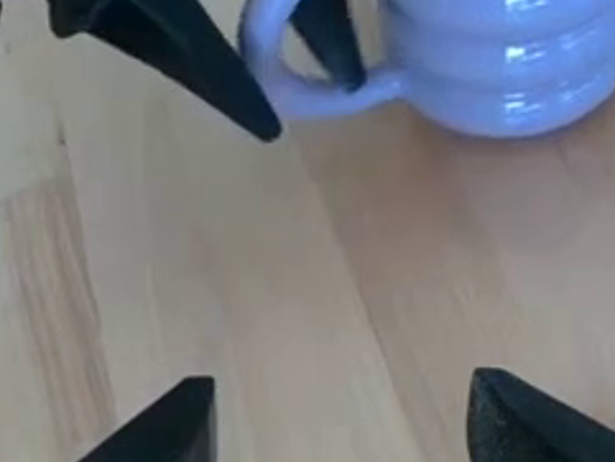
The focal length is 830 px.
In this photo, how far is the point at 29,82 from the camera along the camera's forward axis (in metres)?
0.38

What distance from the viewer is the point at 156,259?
1.034 feet

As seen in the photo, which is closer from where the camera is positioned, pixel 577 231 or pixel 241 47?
pixel 241 47

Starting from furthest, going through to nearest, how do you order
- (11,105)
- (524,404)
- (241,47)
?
(11,105) > (241,47) > (524,404)

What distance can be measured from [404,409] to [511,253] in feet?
0.21

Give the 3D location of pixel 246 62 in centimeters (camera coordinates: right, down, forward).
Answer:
(-1.8, -4.8, 24.0)

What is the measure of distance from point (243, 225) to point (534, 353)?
0.12 meters

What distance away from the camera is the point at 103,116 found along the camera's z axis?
35.7 cm

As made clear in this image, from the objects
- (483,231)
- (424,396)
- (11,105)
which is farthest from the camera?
(11,105)

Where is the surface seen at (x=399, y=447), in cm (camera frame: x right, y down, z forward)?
(2.9, 6.9, 26.0)

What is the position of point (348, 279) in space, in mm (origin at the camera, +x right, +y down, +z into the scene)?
(14, 17, 293)

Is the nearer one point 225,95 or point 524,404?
point 524,404

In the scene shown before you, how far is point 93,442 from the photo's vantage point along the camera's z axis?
0.28 m

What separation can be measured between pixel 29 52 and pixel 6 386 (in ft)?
0.55

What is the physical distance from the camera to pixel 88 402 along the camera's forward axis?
0.29m

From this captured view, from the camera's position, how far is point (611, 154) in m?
0.29

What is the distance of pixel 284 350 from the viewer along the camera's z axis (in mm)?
285

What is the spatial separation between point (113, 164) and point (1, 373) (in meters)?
0.10

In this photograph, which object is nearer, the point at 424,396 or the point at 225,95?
the point at 225,95

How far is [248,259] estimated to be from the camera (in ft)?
1.00

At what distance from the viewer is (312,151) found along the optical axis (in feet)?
1.06

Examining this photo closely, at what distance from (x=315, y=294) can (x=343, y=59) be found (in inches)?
3.22

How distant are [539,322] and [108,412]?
0.494ft
